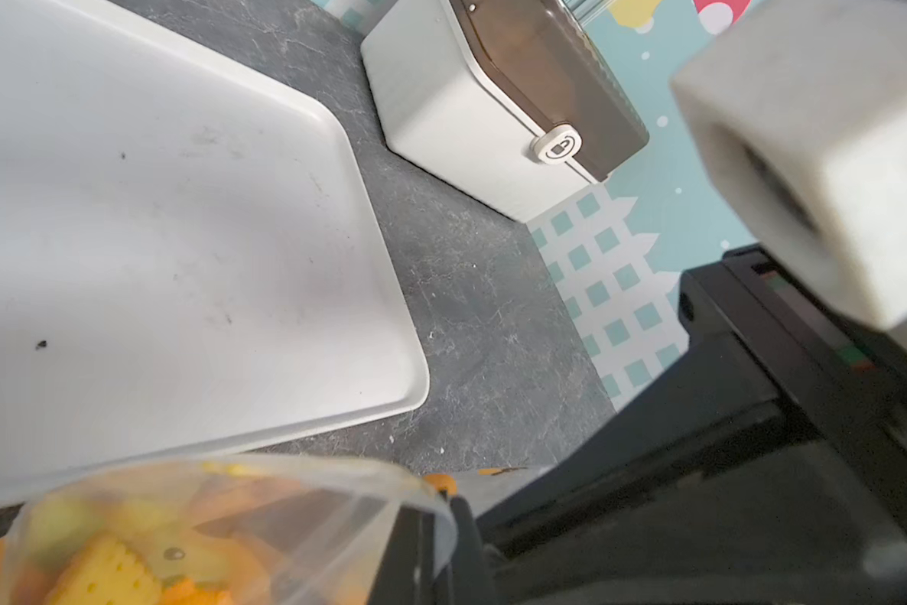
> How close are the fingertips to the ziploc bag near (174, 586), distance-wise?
9.3 cm
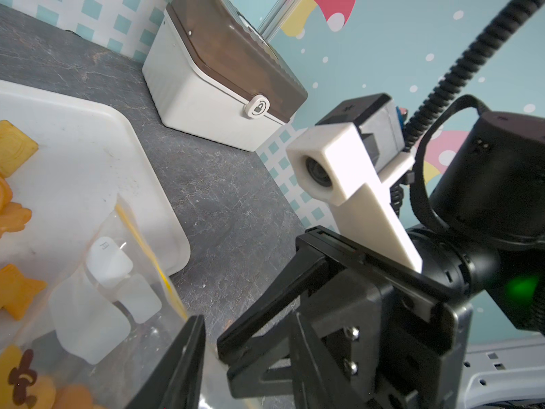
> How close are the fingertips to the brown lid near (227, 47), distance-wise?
39.7 cm
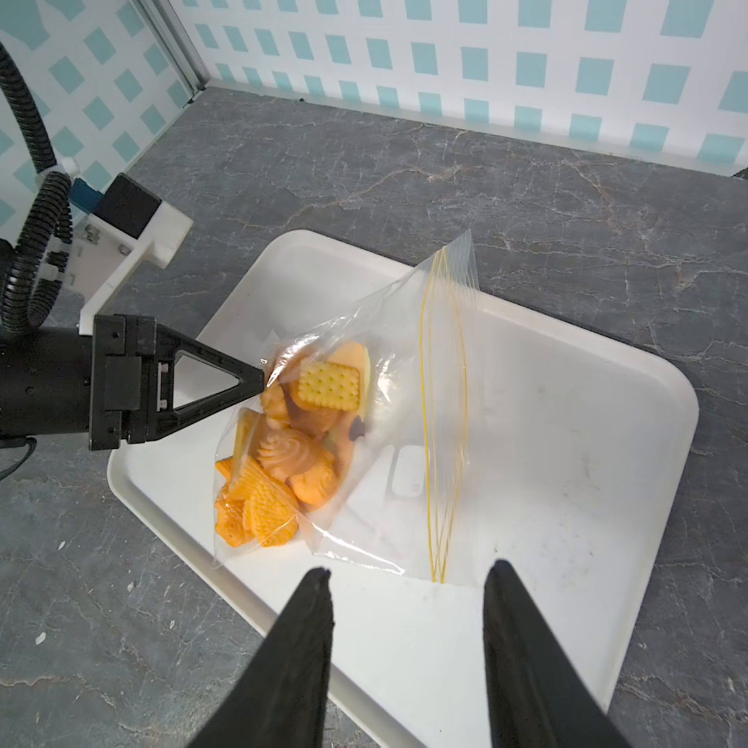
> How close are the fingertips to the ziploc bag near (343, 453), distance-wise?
21.8 cm
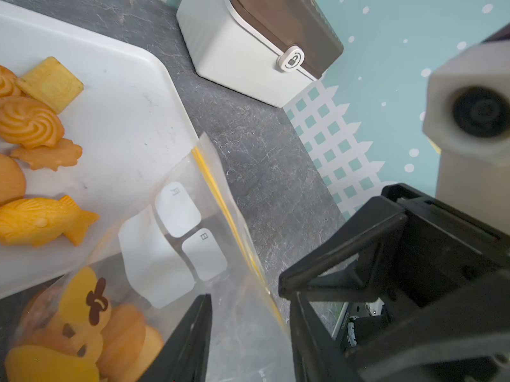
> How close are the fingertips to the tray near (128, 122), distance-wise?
26.2 cm
